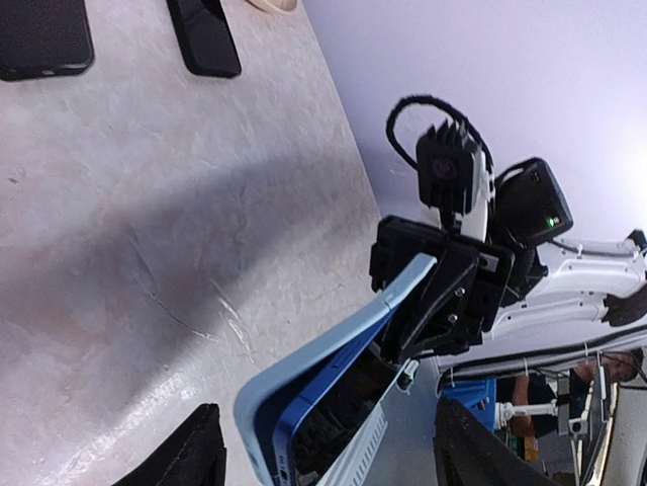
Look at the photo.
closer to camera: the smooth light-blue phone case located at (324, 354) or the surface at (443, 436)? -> the surface at (443, 436)
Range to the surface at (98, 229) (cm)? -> 18.9 cm
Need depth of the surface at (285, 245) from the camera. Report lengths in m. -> 0.364 m
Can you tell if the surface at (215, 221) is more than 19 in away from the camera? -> no
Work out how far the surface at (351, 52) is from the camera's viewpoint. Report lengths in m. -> 0.649 m
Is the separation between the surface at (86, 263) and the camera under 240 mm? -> yes
